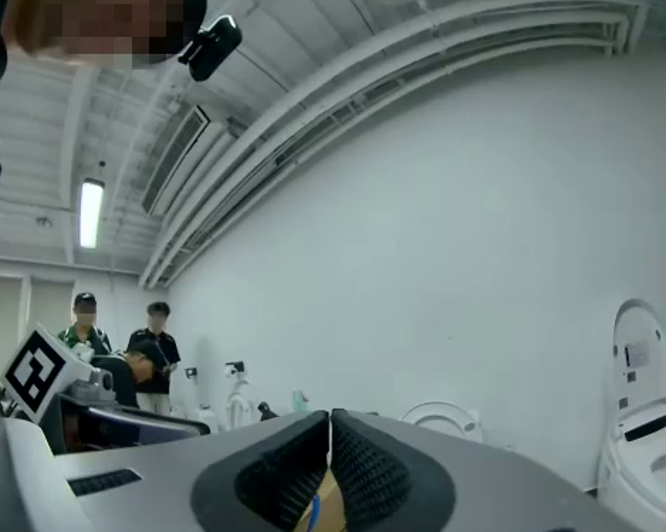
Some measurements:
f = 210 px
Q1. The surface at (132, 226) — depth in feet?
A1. 7.8 feet

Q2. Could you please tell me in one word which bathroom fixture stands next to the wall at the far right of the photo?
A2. Toilet

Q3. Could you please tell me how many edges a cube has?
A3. Twelve edges

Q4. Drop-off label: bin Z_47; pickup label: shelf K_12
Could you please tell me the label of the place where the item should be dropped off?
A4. The item should be dropped off at bin Z_47.

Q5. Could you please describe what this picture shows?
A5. A wide-angle view past dark gripper jaws shows a white-walled room with pipes along the ceiling, people on the left and toilets along the wall.

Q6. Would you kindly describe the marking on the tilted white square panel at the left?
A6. A black-and-white square fiducial marker

